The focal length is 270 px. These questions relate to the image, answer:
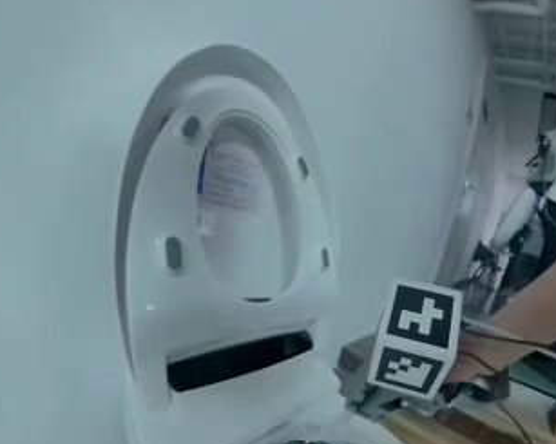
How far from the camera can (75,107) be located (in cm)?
38.7

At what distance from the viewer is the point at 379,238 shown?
1.166 m

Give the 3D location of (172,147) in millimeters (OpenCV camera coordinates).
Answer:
(-136, -102, 365)

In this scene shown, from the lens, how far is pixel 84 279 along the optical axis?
420 millimetres

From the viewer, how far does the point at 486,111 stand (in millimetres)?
2163

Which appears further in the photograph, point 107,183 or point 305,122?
point 305,122

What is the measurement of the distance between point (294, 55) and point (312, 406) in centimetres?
79.7

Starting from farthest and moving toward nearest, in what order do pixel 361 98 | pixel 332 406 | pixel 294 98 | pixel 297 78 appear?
pixel 361 98
pixel 297 78
pixel 294 98
pixel 332 406

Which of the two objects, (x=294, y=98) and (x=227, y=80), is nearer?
(x=227, y=80)

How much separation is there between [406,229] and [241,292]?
1.153m

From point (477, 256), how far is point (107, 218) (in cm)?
386.5

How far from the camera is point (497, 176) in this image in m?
2.985

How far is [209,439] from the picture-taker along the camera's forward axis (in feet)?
0.982

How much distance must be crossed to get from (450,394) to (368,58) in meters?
0.986

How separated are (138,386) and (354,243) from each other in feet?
2.921

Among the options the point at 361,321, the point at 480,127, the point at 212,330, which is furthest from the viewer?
the point at 480,127

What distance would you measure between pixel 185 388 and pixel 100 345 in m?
0.246

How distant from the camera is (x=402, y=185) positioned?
1232 mm

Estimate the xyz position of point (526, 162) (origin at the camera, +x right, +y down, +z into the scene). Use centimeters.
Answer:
(288.6, -92.8, 267.6)

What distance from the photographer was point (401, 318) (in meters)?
0.202

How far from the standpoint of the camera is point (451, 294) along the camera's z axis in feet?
0.675

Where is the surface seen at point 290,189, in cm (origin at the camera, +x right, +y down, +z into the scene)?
(2.4, -6.2, 53.5)
